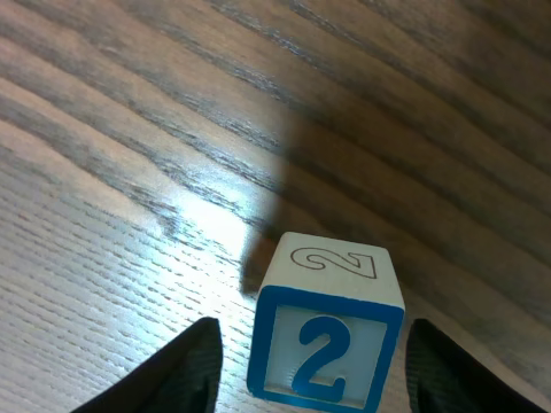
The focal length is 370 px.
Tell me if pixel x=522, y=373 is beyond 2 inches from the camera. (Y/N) Y
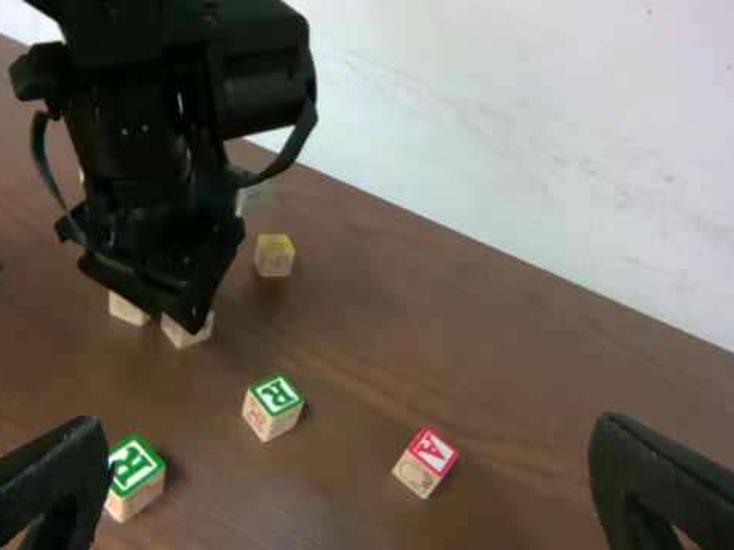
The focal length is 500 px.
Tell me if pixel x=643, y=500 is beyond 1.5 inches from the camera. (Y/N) Y
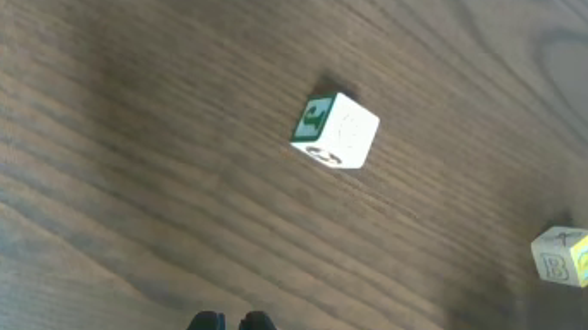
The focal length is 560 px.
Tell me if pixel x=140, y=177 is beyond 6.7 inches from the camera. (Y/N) Y
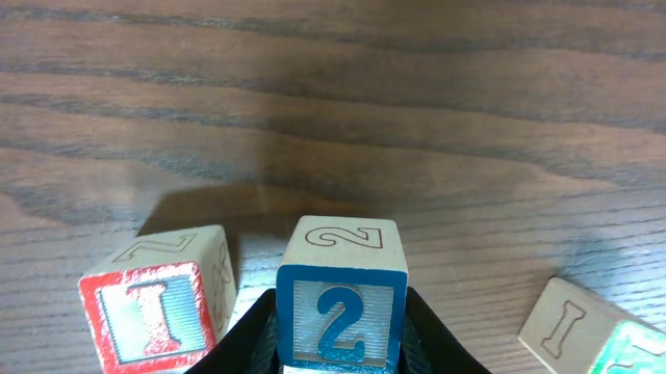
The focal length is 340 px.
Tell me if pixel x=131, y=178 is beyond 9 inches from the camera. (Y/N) N
